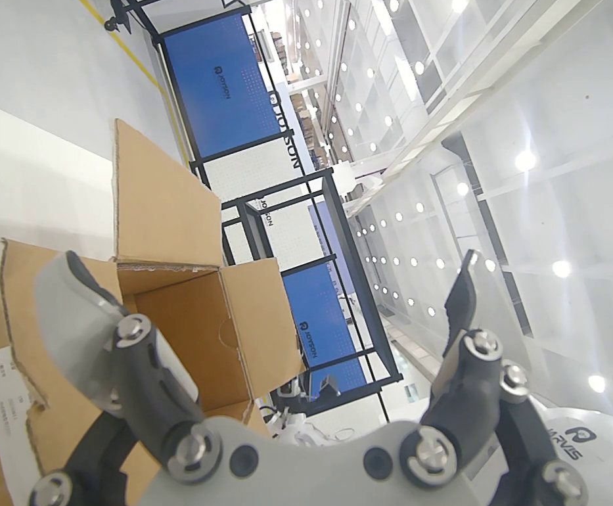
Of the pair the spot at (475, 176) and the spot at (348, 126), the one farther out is the spot at (348, 126).
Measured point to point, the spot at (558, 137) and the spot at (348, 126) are 3.5 meters apart.
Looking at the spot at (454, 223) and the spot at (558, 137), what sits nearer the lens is the spot at (558, 137).
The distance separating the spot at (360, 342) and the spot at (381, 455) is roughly 3.4 meters.
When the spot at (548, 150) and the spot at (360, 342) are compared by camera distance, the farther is the spot at (548, 150).
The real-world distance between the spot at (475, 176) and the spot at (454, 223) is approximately 1.0 meters.
